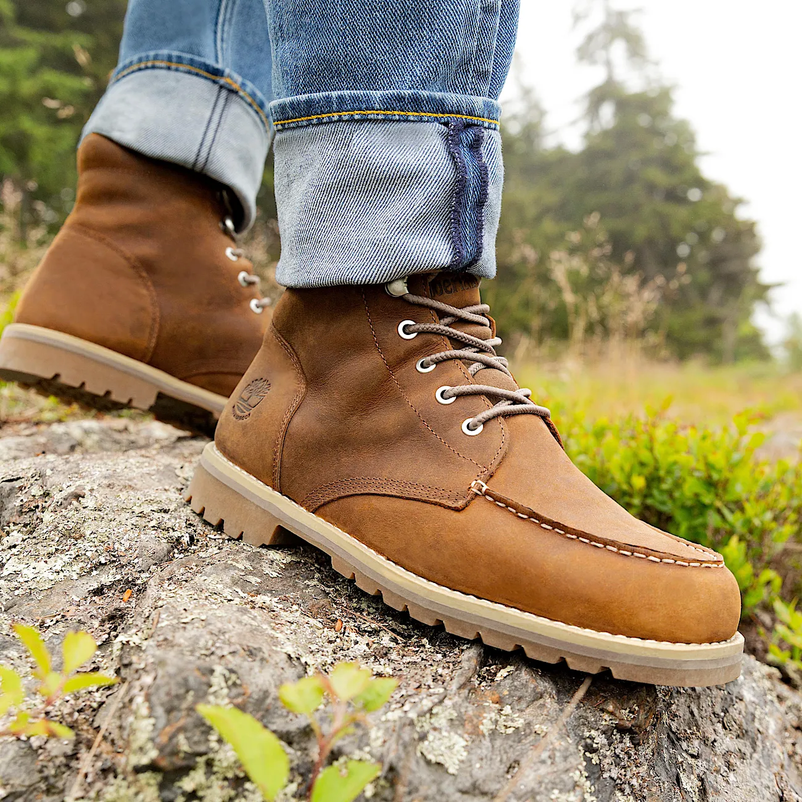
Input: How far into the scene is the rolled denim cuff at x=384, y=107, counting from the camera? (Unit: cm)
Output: 49.3cm, roughly.
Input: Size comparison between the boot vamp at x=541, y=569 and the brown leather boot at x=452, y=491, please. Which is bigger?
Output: The brown leather boot is the larger one.
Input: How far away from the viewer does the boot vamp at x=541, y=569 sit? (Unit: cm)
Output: It's about 47.8cm away.
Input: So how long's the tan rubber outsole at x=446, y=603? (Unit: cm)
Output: It's 30.1cm long.
